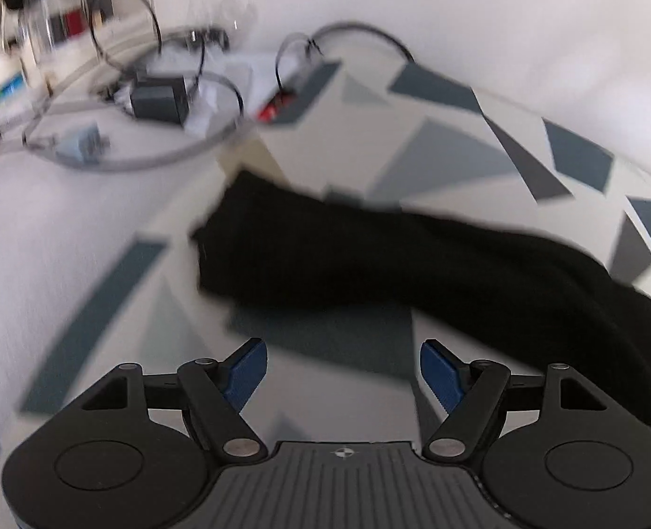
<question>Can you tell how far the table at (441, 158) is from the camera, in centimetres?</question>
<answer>28 centimetres</answer>
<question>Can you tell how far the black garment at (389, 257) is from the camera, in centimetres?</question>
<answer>20 centimetres</answer>
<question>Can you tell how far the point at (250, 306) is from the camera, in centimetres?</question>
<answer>20 centimetres</answer>
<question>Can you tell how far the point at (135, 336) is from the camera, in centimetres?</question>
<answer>18 centimetres</answer>
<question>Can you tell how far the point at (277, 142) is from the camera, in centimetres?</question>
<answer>29 centimetres</answer>
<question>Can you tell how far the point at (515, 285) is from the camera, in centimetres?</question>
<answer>18 centimetres</answer>
